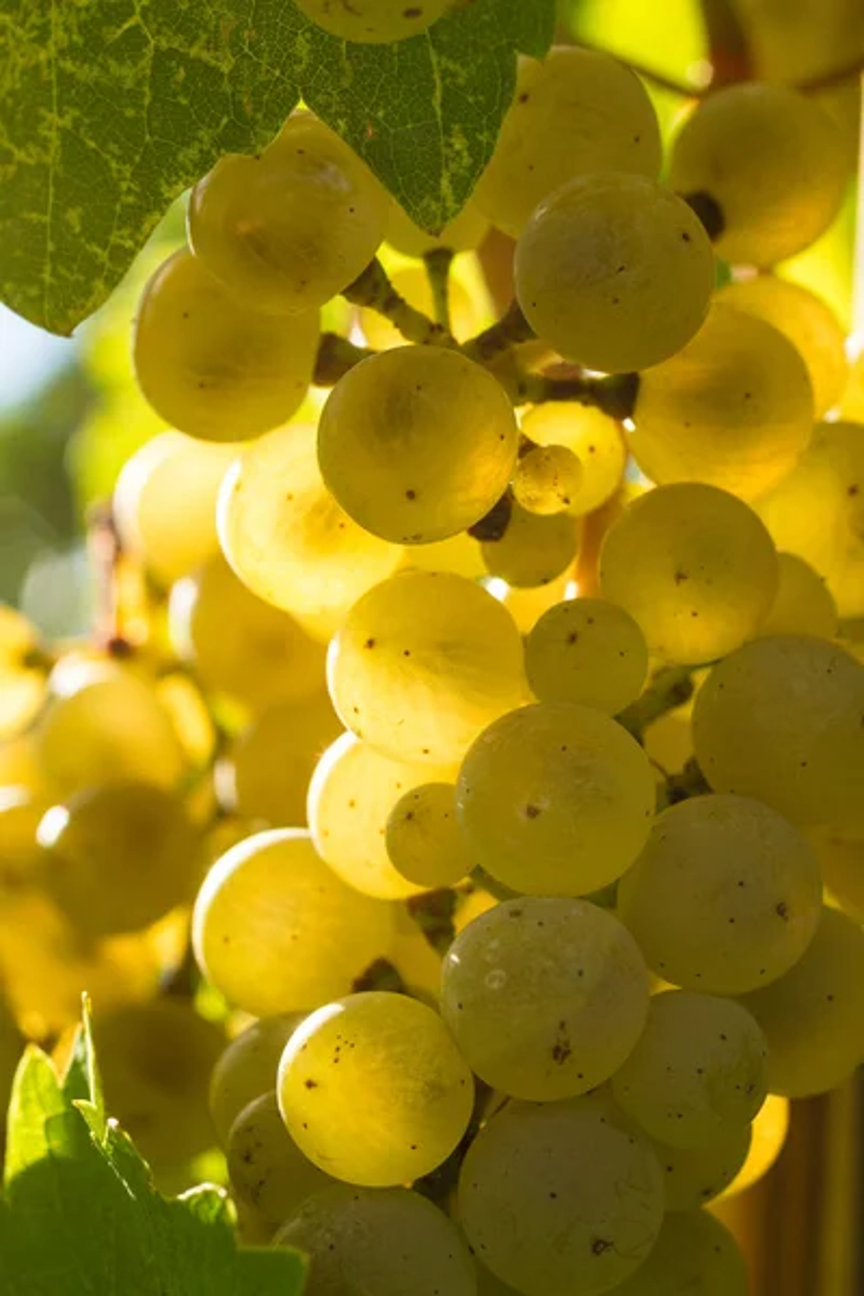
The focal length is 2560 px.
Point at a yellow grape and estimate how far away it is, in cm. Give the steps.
Location: (284, 925)
Edge pixels: (199, 897), (385, 955)
Size in the image = sqrt((385 - 199)^2 + (955 - 897)^2) = 195 px
True size: about 1.5 cm
Depth = focal length * true size / size in the image = 2560 * 1.5 / 195 = 19.7 cm
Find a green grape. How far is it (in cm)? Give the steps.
Location: (545, 996)
Edge pixels: (441, 992), (646, 1001)
Size in the image = sqrt((646 - 441)^2 + (1001 - 992)^2) = 205 px
True size: about 1.4 cm
Depth = focal length * true size / size in the image = 2560 * 1.4 / 205 = 17.5 cm
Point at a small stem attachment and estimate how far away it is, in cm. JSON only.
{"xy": [394, 307], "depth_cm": 18.9}
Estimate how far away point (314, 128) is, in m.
0.187
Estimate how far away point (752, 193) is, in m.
0.203
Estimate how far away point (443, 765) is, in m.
0.190
